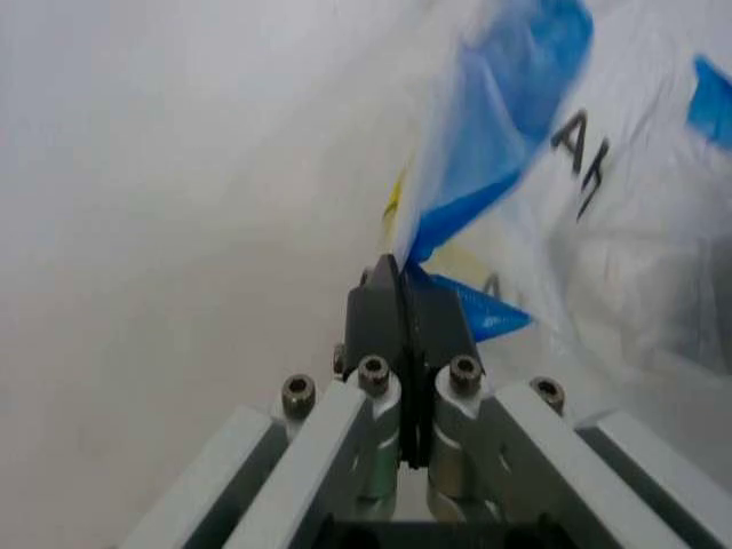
Query: Tell me how far into the scene the spot at pixel (180, 151) sits, measured from the camera. Use metres. Return JSON.
Result: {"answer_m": 0.333}
Query: Taking the spot at pixel (50, 25) as the reference, how far behind it is the spot at pixel (304, 315) in depth, in metres? Return JSON.
Result: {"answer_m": 0.166}
Query: the depth at the spot at pixel (127, 462), in metres? Return JSON.
Result: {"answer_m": 0.437}
Query: Estimate depth: the spot at pixel (404, 72). Use metres. Return JSON.
Result: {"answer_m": 0.364}
Query: Tell me the distance between the camera and the spot at pixel (348, 111). Use metres. Return JSON.
Result: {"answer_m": 0.363}
